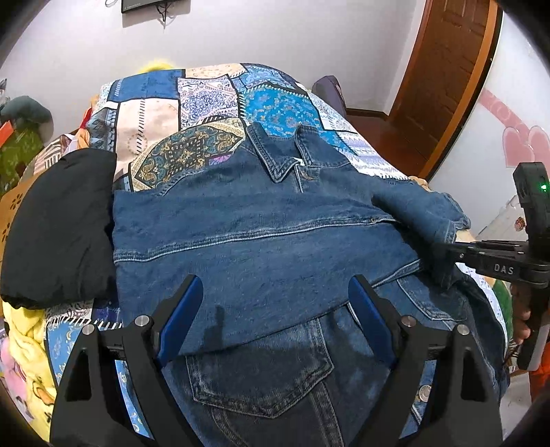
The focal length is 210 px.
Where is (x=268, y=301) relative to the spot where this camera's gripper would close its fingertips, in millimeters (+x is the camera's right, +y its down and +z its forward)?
(-5, 32, 40)

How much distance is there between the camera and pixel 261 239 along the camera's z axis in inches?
8.55

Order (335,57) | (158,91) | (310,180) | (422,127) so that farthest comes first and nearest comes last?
(422,127) → (335,57) → (158,91) → (310,180)

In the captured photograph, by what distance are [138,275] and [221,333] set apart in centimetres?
10.4

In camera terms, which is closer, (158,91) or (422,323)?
(422,323)

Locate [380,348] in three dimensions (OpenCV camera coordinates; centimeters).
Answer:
(4.2, 5.1, 6.6)

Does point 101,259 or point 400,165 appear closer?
point 101,259

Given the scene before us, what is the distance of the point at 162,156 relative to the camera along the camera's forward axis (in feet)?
1.08

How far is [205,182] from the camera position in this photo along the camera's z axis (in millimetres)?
267

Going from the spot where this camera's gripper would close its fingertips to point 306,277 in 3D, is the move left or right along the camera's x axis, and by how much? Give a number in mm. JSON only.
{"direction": "right", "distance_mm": 30}

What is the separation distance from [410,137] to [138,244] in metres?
2.19

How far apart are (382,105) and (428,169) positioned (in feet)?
3.84

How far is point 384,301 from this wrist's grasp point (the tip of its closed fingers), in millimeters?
69

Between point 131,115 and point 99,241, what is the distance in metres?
0.35

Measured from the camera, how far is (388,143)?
155.6cm

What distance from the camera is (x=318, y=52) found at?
3.737 ft

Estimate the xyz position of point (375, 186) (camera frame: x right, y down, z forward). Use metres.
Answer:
(0.164, -0.058, 0.316)

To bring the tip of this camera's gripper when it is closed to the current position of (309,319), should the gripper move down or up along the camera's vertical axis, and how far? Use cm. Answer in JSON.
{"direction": "down", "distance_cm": 4.7}

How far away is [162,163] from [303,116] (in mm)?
362

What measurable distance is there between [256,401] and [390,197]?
0.29m

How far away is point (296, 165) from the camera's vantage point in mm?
294

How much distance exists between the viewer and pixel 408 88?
55.00 inches

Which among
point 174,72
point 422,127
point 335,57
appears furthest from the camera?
point 422,127

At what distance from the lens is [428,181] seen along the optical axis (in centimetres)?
106.8

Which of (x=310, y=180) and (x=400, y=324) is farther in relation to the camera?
(x=310, y=180)

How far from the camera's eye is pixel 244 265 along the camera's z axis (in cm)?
19.2

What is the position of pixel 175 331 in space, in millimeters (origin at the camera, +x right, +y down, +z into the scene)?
(-41, 46, 72)
